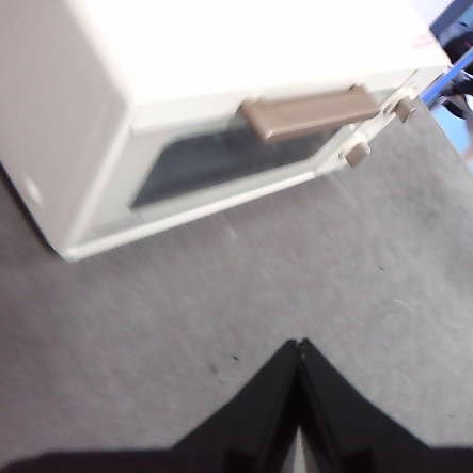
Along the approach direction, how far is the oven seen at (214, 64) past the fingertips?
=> 19.4 centimeters
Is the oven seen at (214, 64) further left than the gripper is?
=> Yes
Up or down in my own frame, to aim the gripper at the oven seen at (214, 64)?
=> Up
